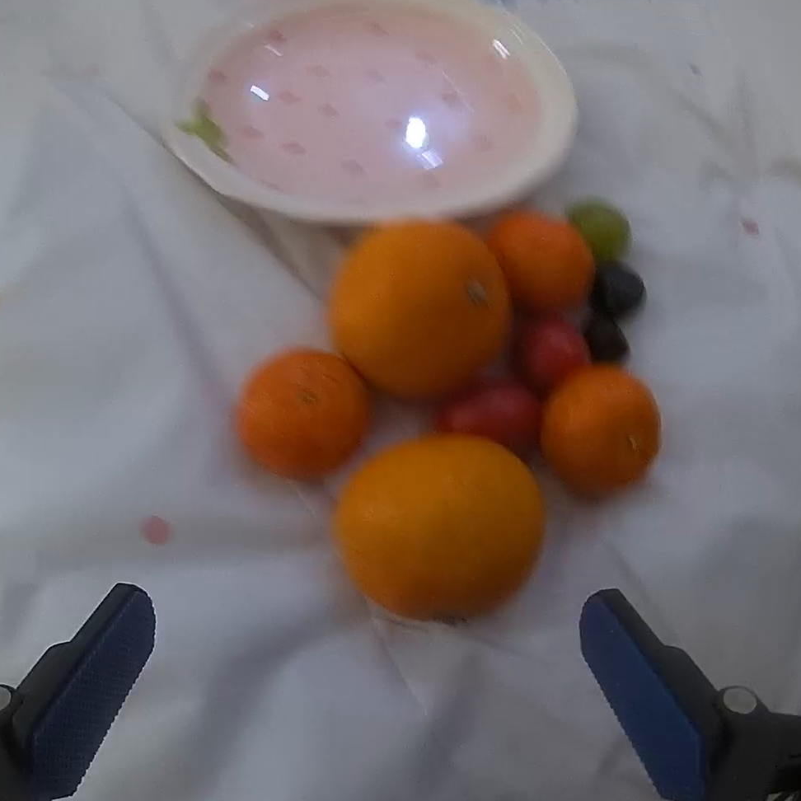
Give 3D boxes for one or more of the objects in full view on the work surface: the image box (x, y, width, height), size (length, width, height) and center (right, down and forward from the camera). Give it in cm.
- orange fruit: [334, 434, 211, 186], [5.6, 5.1, 3.1], [1.1, 3.6, 14.2] cm
- orange fruit: [329, 222, 182, 178], [5.5, 5.2, 3.0], [0.6, -2.9, 16.3] cm
- orange fruit: [541, 365, 120, 132], [4.0, 3.9, 2.0], [6.6, 1.0, 16.1] cm

